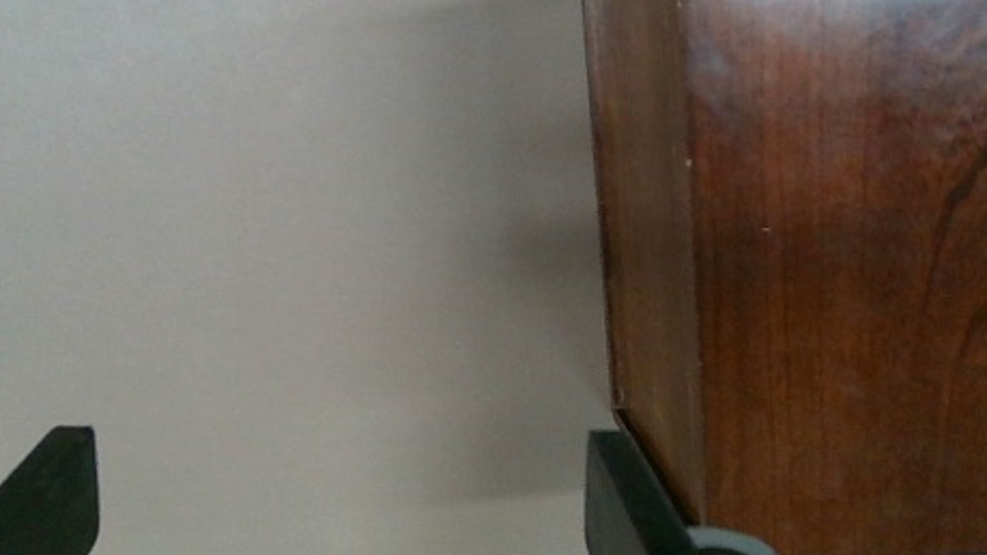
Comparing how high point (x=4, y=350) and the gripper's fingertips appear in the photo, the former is higher.
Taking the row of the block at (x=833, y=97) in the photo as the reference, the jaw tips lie below it.
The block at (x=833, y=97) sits 13.6 in from the gripper's fingertips.
